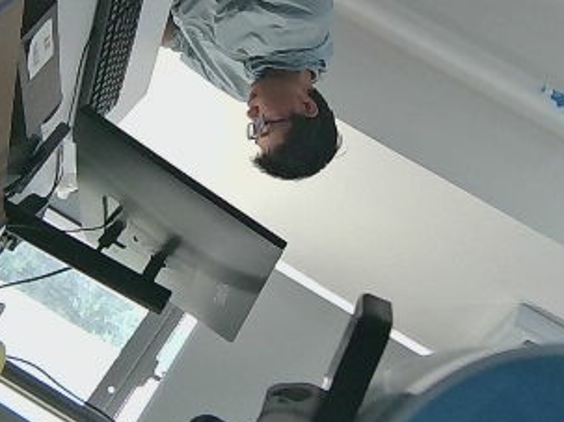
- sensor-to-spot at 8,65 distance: 0.90 metres
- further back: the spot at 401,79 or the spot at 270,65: the spot at 401,79
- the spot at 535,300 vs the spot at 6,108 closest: the spot at 6,108
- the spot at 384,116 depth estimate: 2.49 metres
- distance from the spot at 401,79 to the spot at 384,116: 0.16 metres
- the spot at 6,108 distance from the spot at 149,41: 0.76 metres
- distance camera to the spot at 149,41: 1.69 metres
